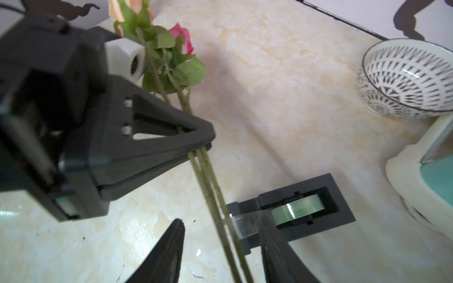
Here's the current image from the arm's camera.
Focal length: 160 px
<question>How far is the patterned bowl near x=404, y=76 beyond where the jaws currently end, along the gripper axis?</question>
<answer>18.9 cm</answer>
<question>Tell me the sideways offset of the patterned bowl relative to the end effector.</question>
<answer>right: 27.4 cm</answer>
<question>Which direction, up or down in its own view, must the hand go to point right at the patterned bowl?</question>
<answer>up</answer>
